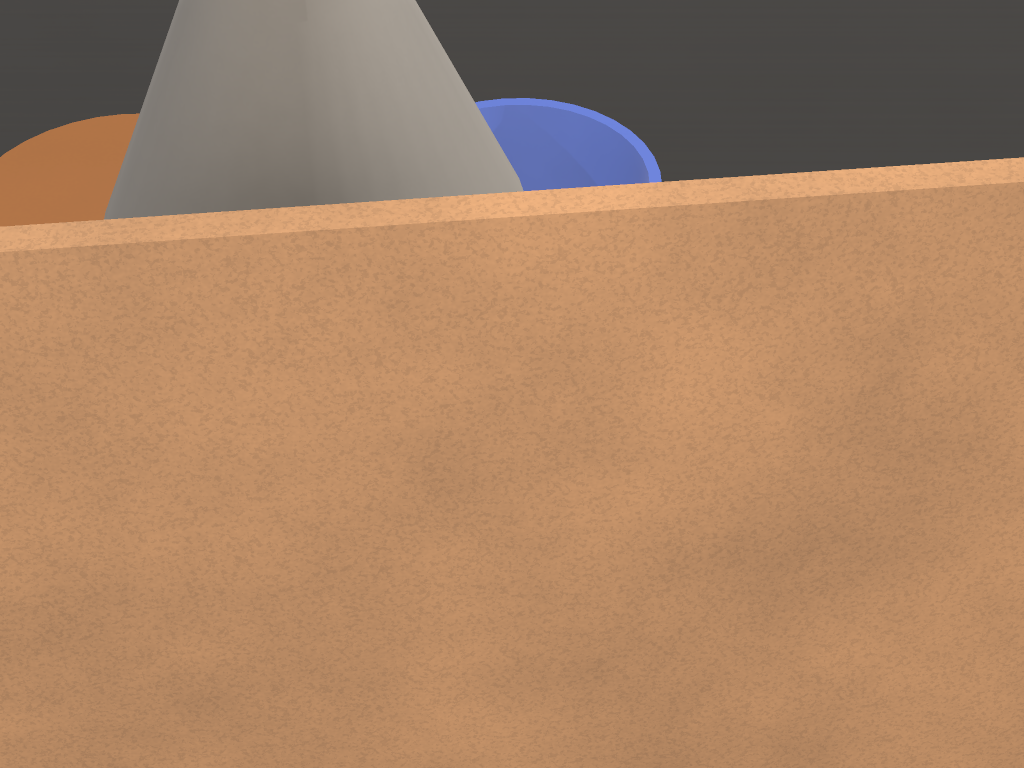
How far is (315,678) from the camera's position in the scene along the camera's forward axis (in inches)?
14.00

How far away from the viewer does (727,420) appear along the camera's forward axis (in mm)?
319

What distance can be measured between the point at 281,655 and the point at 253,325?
0.081 metres

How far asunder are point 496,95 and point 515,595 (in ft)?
1.874

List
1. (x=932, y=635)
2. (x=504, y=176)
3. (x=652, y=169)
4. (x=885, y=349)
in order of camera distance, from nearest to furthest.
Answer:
(x=885, y=349)
(x=504, y=176)
(x=932, y=635)
(x=652, y=169)

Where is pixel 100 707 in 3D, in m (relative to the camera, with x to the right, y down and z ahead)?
(-0.077, 0.061, 0.355)

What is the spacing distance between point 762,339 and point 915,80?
60.6cm

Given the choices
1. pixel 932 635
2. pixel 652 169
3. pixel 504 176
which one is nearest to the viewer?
pixel 504 176

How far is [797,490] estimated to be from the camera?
0.333m

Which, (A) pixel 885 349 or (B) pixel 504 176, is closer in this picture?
(A) pixel 885 349

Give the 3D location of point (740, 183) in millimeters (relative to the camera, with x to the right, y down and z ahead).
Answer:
(35, -31, 290)

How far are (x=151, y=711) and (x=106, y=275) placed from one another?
10.7 cm

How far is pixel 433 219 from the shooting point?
0.284 metres

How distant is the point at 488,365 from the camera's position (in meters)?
0.305

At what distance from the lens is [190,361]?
0.298m

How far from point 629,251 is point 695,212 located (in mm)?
12

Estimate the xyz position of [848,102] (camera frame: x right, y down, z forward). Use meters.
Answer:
(0.158, -0.132, 0.889)

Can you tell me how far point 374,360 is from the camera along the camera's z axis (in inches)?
11.88

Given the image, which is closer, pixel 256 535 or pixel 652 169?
pixel 256 535

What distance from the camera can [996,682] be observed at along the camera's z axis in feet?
1.240

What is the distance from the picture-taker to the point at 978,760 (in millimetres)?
396

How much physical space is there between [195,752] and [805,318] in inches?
5.90
